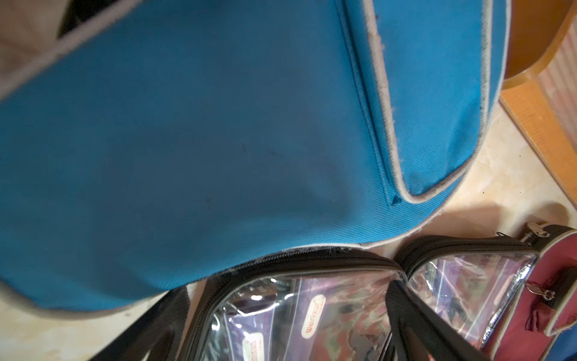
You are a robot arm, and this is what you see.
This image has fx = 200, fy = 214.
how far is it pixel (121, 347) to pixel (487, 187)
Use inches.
12.2
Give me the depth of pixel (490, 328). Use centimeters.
23.3
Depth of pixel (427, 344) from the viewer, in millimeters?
70
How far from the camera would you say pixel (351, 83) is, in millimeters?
89
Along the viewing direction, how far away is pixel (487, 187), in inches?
8.5
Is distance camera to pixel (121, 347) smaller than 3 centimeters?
no
